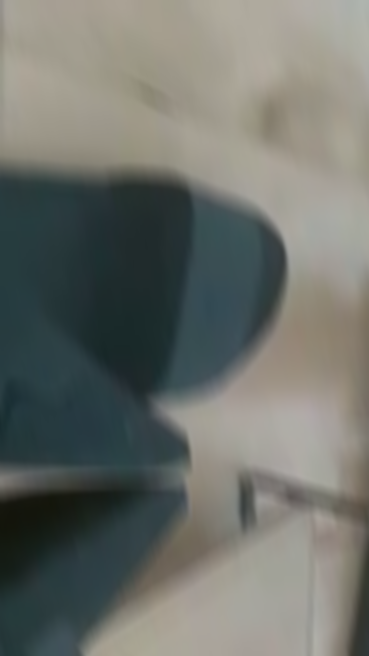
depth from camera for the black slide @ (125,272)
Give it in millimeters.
300 mm from the camera.
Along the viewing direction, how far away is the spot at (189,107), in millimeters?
Its depth is about 377 mm.
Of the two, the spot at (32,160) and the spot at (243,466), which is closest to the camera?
The spot at (32,160), it seems.
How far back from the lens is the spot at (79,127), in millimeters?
Maybe 330 mm.
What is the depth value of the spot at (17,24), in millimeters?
Estimated at 303 mm.
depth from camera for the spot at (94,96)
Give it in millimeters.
About 334 mm.
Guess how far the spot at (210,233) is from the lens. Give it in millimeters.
Depth: 307 mm.
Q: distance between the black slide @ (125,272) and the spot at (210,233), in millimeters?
Around 37 mm, point to point.
